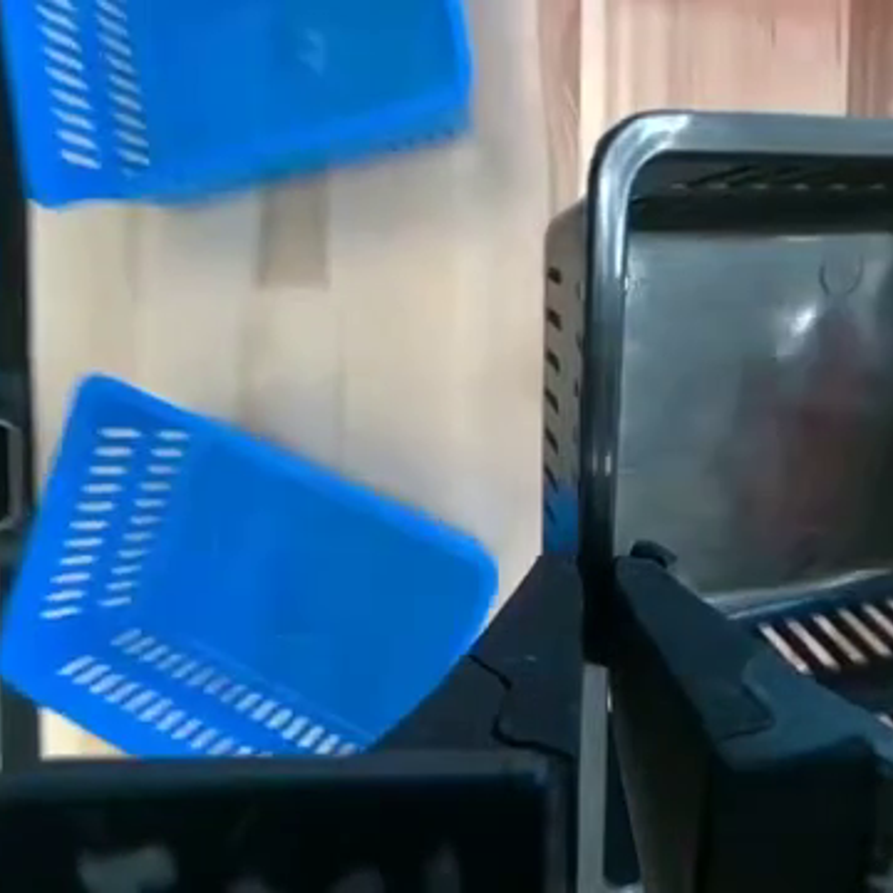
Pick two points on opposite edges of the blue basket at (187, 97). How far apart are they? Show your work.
True size ≈ 14.4 cm
Edge pixels: (16, 102), (467, 102)
Size in the image = 467 - 16 = 451 px
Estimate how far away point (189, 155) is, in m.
0.299
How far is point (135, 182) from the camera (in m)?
0.279
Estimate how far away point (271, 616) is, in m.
0.309
